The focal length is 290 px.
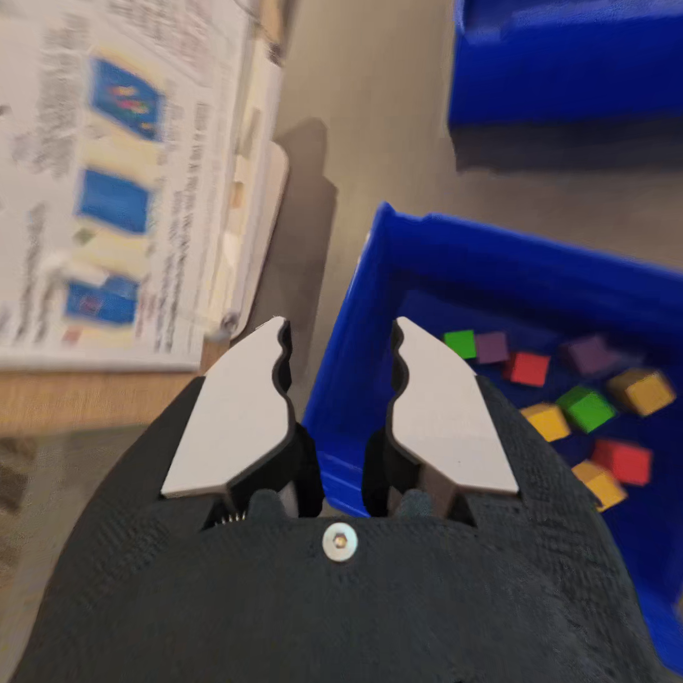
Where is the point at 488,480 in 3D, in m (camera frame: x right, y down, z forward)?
(0.032, 0.030, 0.062)

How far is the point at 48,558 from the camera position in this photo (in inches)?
15.77

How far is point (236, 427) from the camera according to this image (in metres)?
0.075

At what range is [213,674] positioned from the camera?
0.037 metres

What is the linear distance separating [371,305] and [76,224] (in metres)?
0.205

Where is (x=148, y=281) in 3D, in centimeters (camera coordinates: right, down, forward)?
(-12.2, -3.8, 18.4)

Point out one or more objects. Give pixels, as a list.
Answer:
- blue bin [348,371]

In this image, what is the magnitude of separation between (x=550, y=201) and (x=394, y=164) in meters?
0.151

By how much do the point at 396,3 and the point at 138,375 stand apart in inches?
16.75

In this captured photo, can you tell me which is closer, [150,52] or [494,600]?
[494,600]

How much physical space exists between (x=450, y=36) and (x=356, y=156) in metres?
0.141

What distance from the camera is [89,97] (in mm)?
153

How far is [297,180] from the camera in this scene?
0.316m

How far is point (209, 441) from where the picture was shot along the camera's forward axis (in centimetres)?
7.1

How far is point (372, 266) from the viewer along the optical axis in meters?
0.224

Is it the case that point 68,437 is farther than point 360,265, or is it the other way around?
point 68,437

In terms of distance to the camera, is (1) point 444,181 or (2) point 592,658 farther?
(1) point 444,181

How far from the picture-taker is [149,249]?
181mm
